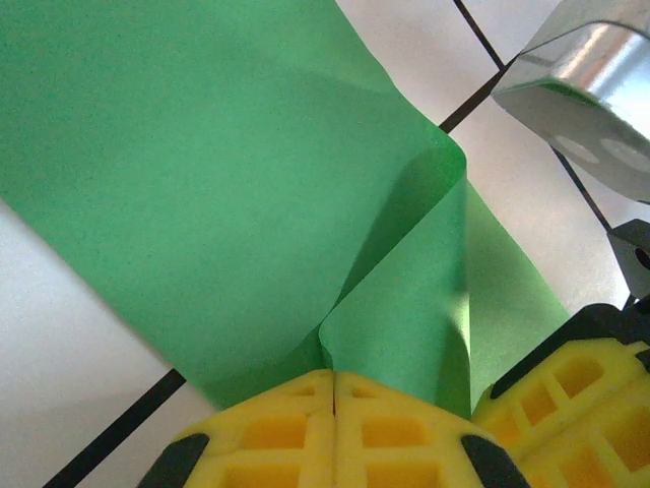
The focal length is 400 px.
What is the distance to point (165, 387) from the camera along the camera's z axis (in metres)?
0.083

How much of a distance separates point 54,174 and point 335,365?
0.246 feet

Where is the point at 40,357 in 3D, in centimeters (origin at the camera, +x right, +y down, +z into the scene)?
(-5.3, 2.1, 7.5)

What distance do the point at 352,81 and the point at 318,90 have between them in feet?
0.042

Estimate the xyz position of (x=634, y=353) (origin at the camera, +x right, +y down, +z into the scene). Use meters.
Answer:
(0.066, 0.023, 0.084)

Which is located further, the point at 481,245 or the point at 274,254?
the point at 481,245

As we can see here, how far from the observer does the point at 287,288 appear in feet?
0.322

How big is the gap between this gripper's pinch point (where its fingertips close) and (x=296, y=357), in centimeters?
1.1

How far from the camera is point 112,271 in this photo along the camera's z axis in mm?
82

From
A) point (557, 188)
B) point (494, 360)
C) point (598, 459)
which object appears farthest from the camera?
point (557, 188)

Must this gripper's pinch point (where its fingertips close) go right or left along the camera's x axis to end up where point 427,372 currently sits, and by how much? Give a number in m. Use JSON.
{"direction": "right", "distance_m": 0.027}

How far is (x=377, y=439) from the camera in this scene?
7.3 centimetres

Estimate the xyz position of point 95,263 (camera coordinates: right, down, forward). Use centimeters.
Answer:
(-4.6, 0.4, 8.1)

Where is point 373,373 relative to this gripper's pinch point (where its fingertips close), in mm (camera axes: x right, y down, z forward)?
(11, -2, 9)

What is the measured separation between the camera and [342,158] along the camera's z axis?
11.1 cm

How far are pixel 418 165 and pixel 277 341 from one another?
0.068 meters

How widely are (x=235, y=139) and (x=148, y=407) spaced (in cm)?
6.3

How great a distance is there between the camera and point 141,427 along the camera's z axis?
8.0 cm

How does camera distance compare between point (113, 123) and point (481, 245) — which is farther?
point (481, 245)

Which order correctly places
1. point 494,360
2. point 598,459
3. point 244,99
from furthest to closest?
point 494,360
point 244,99
point 598,459

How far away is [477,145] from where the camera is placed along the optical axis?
0.446ft

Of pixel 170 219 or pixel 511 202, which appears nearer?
pixel 170 219

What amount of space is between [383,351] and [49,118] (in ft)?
0.306

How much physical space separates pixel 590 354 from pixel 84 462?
109mm

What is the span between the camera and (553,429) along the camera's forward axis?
86 mm

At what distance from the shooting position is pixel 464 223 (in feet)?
0.415

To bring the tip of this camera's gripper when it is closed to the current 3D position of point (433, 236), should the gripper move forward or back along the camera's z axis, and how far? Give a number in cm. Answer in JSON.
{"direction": "forward", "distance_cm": 2.6}
